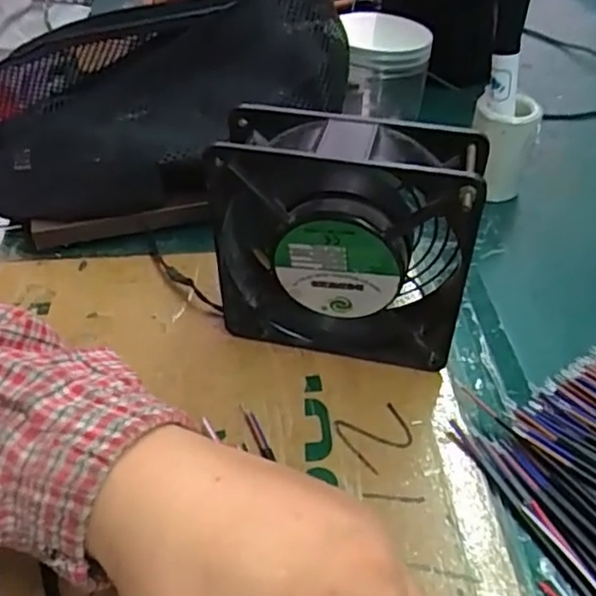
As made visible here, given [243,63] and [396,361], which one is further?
[243,63]

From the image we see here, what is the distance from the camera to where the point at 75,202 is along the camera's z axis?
400mm

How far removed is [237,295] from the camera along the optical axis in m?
0.34

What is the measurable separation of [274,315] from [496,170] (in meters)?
0.19

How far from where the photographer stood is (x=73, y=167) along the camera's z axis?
0.40 m

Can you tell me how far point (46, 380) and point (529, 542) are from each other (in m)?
0.21

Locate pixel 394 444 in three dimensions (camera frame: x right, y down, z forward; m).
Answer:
(0.046, 0.070, 0.303)

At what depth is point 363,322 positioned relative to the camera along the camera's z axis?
1.130 ft

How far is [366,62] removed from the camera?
464mm

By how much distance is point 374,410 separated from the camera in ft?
1.03

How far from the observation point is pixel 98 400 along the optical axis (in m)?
0.21

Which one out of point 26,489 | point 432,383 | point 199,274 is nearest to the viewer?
point 26,489

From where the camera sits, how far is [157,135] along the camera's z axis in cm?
38.7

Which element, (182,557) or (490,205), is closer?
(182,557)

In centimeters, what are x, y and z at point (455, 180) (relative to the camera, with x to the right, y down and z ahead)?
(6.2, -4.7, 25.1)

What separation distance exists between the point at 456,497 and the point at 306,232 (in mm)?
137

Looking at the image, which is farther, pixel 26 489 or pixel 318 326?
pixel 318 326

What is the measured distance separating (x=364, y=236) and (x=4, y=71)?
289 mm

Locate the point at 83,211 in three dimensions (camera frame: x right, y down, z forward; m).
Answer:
(-0.136, -0.055, 0.400)

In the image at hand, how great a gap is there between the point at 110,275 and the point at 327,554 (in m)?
0.26

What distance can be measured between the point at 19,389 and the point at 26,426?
0.046 feet

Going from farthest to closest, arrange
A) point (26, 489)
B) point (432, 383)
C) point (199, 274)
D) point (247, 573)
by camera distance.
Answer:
point (199, 274), point (432, 383), point (26, 489), point (247, 573)

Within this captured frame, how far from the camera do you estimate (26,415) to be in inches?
7.98
